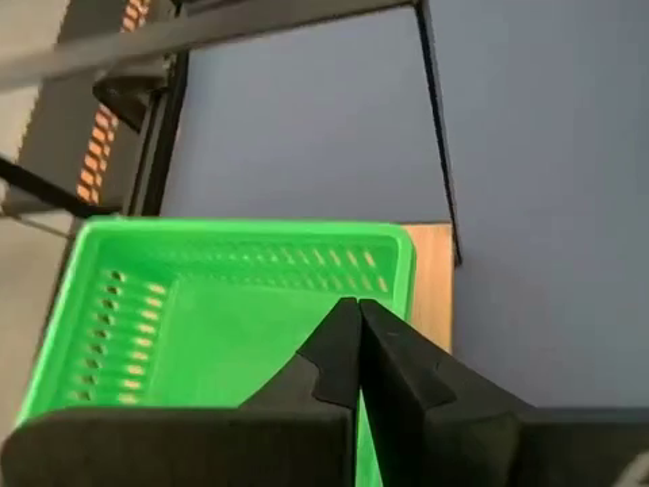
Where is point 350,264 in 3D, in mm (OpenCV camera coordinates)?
(10, 8, 176)

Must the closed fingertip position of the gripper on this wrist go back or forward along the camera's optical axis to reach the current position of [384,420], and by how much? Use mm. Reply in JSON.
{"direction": "back", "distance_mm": 29}

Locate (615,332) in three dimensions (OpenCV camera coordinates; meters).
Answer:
(0.136, 0.041, 0.204)

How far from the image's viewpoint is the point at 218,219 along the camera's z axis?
0.305 metres

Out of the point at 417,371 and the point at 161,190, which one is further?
the point at 161,190

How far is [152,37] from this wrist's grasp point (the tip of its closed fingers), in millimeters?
94

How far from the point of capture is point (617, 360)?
20.0 cm

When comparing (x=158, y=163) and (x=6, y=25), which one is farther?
(x=6, y=25)

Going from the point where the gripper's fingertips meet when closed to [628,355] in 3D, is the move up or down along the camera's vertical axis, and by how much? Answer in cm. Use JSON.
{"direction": "down", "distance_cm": 3.1}

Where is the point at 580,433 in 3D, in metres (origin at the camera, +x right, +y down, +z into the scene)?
(0.021, 0.015, 0.035)

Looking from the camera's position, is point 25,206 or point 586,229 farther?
point 25,206

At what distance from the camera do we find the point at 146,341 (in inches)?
8.71

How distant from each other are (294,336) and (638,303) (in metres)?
0.162

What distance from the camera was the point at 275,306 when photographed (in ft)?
0.693

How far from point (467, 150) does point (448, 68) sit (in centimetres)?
6.2

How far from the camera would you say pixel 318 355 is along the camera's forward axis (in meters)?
0.075

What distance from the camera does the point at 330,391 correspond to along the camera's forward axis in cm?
6.2

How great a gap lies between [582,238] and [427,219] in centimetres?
7.8

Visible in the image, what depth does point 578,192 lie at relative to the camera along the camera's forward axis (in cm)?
23.0

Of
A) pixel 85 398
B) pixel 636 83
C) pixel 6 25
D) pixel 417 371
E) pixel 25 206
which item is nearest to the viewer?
pixel 417 371

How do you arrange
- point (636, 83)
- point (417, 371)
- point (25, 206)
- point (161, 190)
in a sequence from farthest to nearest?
point (25, 206) > point (161, 190) > point (636, 83) > point (417, 371)

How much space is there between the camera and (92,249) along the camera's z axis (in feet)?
0.649

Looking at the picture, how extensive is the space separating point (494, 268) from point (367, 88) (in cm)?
14.8

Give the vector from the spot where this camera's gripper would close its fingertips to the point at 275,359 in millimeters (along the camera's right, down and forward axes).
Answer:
(-31, 34, 93)

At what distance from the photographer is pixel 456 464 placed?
48 mm

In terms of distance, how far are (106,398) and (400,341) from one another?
0.176 meters

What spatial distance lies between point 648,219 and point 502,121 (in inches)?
3.61
